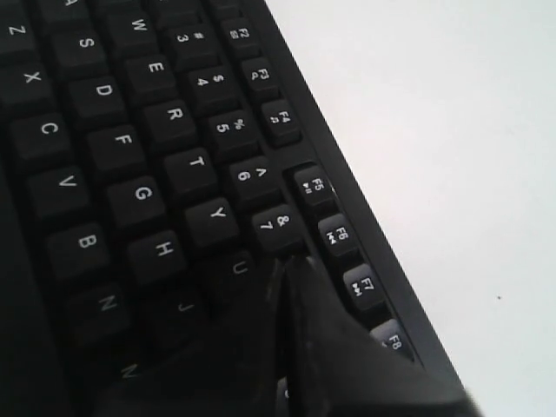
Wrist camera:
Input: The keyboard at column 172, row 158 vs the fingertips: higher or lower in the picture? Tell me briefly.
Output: In the picture, the keyboard at column 172, row 158 appears higher than the fingertips.
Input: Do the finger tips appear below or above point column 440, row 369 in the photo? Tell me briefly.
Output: In the photo, the finger tips are above point column 440, row 369.
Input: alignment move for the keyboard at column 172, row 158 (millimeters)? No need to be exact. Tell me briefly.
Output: 35 millimetres left and 35 millimetres up should do it.
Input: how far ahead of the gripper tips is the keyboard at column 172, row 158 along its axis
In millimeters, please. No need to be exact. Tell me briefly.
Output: Around 32 millimetres forward.
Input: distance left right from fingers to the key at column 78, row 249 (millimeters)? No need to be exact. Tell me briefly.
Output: Should be 57 millimetres left.
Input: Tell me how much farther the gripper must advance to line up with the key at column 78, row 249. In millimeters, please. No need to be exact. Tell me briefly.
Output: It's 8 millimetres.
